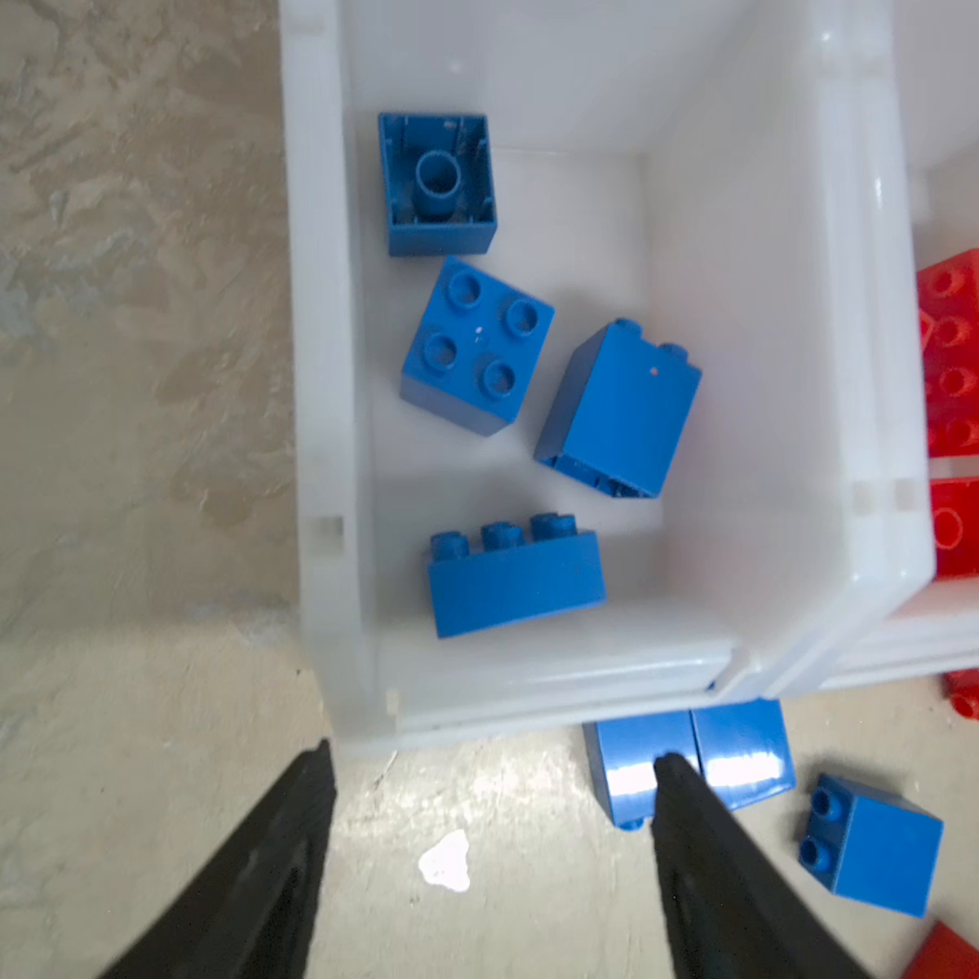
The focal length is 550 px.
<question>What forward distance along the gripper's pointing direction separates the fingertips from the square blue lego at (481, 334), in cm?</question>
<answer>~8.3 cm</answer>
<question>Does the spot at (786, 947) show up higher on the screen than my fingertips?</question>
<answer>no</answer>
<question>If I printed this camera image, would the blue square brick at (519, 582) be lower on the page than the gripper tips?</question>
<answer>no</answer>
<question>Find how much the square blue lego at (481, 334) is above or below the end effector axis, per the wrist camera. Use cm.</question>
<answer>up by 5.4 cm</answer>
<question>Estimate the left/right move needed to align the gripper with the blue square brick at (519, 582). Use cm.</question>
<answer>right by 0.7 cm</answer>
